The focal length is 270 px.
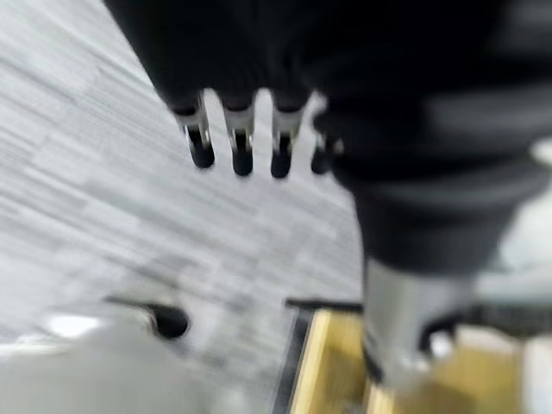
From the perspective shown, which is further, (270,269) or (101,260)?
(270,269)

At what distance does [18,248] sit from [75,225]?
94mm

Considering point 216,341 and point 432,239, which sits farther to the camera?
point 216,341

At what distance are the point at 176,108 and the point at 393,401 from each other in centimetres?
45.2

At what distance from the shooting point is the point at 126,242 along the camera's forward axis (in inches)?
22.09

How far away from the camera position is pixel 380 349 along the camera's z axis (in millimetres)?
115

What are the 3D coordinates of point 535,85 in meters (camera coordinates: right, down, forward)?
(0.041, -0.023, 0.044)

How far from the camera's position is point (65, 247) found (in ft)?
1.689

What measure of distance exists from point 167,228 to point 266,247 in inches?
9.40

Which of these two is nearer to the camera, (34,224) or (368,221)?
(368,221)

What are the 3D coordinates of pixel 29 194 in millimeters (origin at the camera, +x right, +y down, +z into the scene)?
(-478, -56, 507)

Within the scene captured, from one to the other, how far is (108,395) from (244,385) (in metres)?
0.471

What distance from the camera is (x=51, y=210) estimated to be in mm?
517

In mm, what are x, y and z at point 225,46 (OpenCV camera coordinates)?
(-13, -42, 63)

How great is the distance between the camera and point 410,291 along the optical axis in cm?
8.9

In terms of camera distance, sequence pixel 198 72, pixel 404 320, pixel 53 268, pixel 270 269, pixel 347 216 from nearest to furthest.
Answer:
pixel 198 72, pixel 404 320, pixel 53 268, pixel 270 269, pixel 347 216

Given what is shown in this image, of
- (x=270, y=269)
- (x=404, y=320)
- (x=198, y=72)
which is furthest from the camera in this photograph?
(x=270, y=269)

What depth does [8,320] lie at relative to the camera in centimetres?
45.5

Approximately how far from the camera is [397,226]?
74 millimetres

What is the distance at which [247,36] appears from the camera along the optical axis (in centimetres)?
6.0

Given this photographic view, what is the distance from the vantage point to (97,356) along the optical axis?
0.220 m

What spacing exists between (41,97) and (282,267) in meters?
0.639

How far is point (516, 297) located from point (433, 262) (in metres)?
0.221
